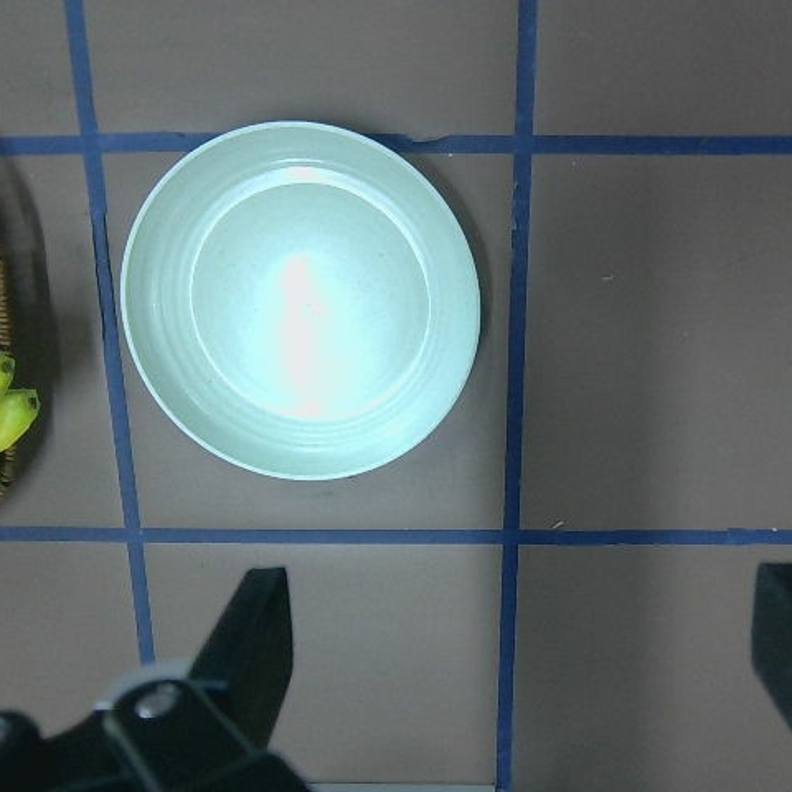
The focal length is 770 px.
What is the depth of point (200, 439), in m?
0.444
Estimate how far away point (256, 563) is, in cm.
49.6
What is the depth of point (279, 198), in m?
0.426
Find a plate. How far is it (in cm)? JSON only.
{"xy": [304, 306], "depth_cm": 44.4}
